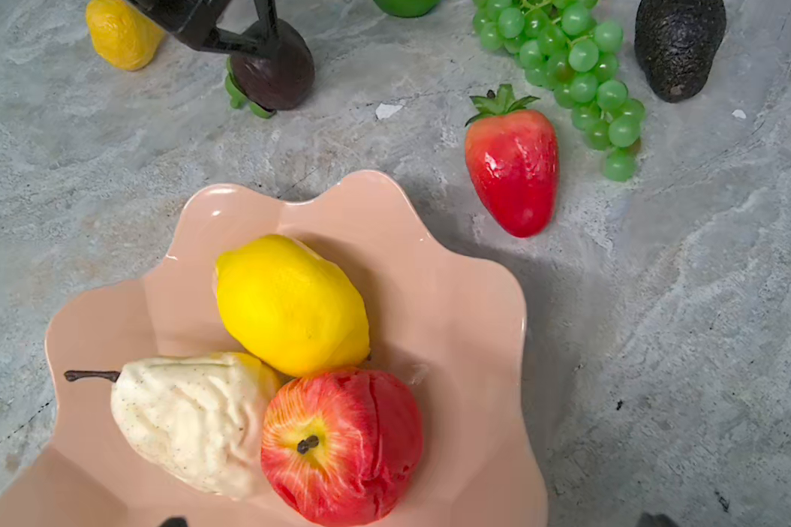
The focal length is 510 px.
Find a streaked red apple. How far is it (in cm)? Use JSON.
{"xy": [340, 444], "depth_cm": 20.8}
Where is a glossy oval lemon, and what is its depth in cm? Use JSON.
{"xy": [291, 305], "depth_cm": 24.3}
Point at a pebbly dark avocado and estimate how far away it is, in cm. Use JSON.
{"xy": [678, 33], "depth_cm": 32.5}
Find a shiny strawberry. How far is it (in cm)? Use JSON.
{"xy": [512, 169], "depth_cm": 30.1}
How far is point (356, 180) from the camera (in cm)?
28.2
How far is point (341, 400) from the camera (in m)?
0.21
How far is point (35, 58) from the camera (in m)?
0.48
